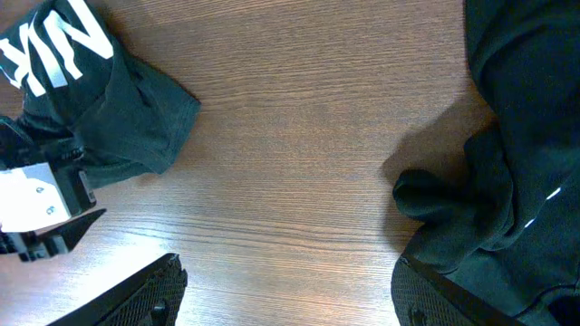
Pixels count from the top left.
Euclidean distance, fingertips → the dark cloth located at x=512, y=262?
About 295 mm.

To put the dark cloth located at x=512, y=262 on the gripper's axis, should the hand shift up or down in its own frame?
Down.

